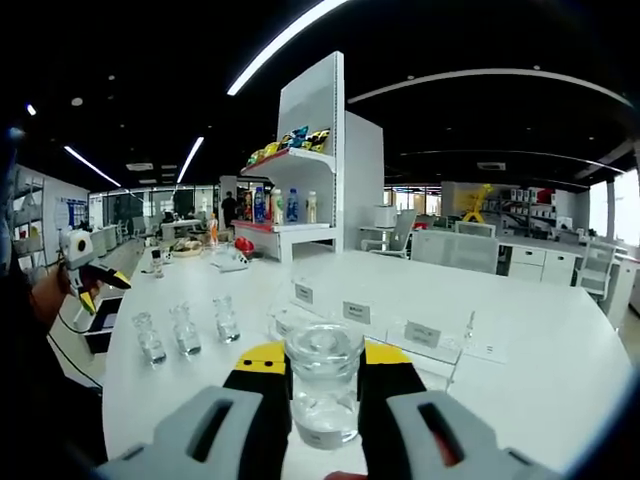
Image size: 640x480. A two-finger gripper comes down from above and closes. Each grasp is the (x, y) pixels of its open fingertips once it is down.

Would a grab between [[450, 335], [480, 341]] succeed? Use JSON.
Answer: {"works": true}

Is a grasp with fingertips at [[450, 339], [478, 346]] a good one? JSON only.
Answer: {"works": true}

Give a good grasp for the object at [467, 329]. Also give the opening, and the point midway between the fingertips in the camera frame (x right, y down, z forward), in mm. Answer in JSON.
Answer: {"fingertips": [[454, 340], [474, 345]], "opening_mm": 31, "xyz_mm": [188, 142, 221]}

